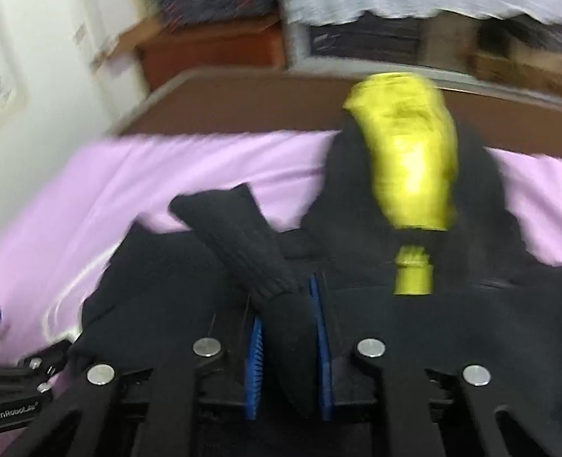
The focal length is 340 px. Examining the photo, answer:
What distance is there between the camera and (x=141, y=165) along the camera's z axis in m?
0.358

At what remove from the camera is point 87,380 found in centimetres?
6.5

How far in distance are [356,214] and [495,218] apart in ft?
0.361

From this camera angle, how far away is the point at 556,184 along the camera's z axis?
252mm

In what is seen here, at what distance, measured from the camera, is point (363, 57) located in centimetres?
100.2

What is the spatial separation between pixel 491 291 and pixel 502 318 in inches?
0.83

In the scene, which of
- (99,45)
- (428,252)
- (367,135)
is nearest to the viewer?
(428,252)

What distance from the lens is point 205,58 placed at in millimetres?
1091

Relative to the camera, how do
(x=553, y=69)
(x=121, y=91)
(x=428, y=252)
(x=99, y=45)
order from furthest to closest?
1. (x=121, y=91)
2. (x=99, y=45)
3. (x=553, y=69)
4. (x=428, y=252)

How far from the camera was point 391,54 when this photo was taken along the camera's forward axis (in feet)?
3.144

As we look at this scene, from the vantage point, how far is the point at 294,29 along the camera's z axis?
3.283ft

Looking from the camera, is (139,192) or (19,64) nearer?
(139,192)

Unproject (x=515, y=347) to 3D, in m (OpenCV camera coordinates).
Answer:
(0.130, 0.070, 0.151)

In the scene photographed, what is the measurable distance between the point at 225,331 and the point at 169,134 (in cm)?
36.3

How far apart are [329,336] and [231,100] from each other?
41.7cm

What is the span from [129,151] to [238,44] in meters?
0.825

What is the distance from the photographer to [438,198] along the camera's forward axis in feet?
0.788

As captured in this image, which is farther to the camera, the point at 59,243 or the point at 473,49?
the point at 473,49

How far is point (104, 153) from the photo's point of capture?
0.382 m

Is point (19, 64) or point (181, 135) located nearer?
point (181, 135)

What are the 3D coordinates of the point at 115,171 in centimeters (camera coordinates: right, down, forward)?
(-19.1, -6.3, 35.8)

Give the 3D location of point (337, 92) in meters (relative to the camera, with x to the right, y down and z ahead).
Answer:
(0.074, -0.176, 0.417)

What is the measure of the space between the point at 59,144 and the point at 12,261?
3.082 ft
